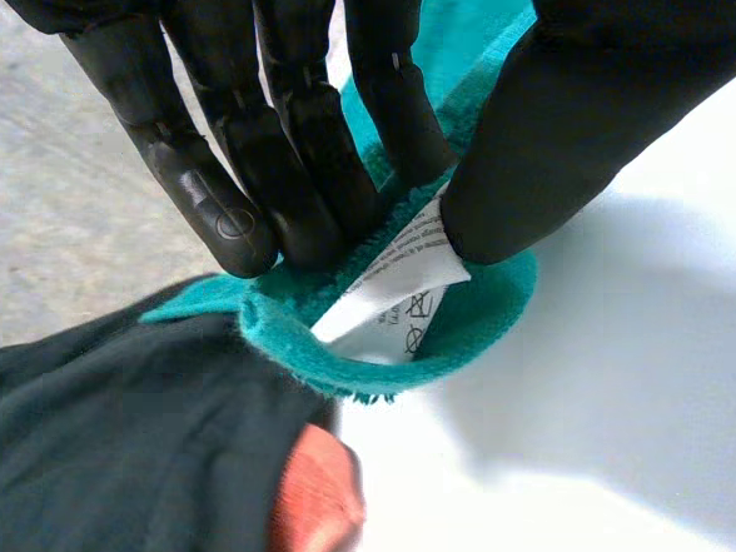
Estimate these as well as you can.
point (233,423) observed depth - 8.6in.
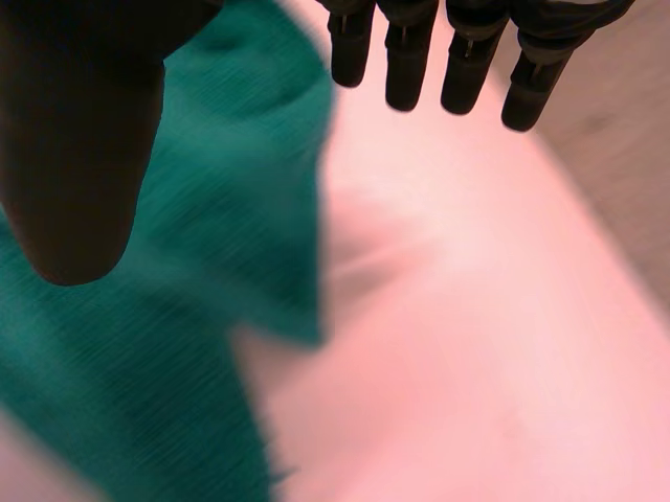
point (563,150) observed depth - 22.7in.
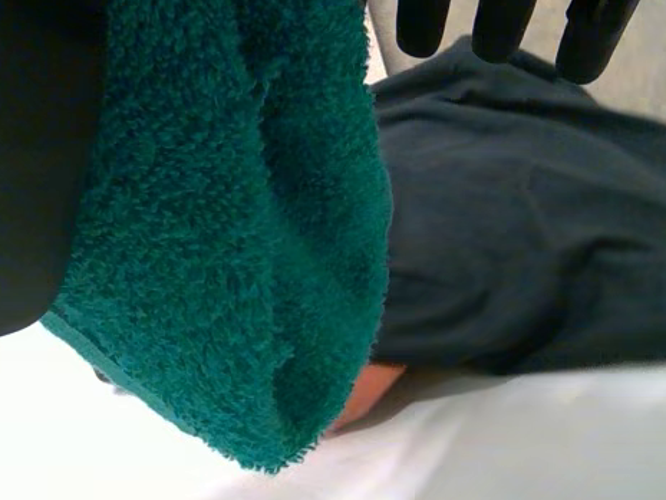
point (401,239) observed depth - 12.1in.
